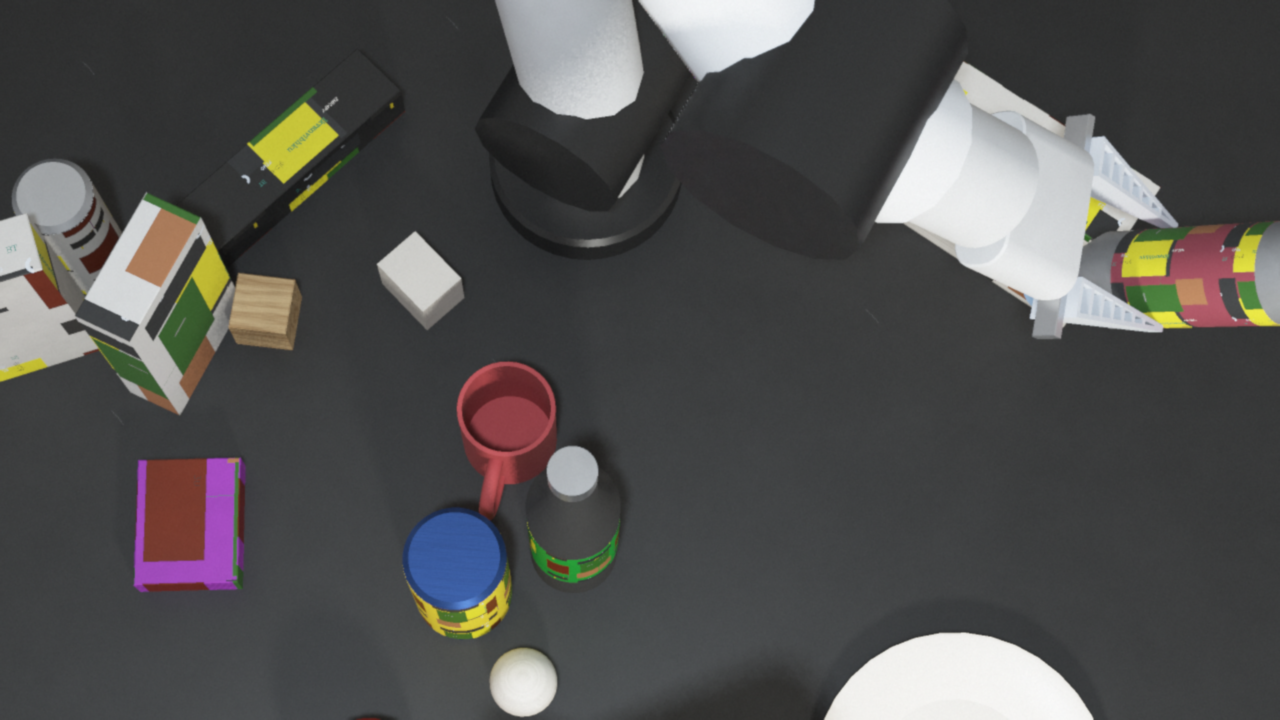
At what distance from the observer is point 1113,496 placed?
4.935 ft

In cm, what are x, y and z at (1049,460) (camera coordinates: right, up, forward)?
(28.9, -7.1, 151.0)

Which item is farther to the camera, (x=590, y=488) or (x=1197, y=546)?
(x=1197, y=546)

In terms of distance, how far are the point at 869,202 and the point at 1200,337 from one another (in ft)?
2.048

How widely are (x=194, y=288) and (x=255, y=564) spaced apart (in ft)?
0.657

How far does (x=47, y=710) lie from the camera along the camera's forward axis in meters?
1.442

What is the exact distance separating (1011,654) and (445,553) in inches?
15.54

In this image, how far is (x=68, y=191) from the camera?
55.39 inches

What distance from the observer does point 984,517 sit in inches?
58.95

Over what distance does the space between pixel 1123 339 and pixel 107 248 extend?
718 millimetres

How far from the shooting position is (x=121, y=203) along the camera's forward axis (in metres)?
1.548

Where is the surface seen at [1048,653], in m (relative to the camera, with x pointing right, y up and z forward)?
(0.280, -0.202, 1.471)

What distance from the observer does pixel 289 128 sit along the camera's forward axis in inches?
60.05

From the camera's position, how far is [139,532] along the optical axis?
1.453 meters

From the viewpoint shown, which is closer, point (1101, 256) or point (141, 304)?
point (1101, 256)

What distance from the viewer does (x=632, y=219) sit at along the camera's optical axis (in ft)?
4.978
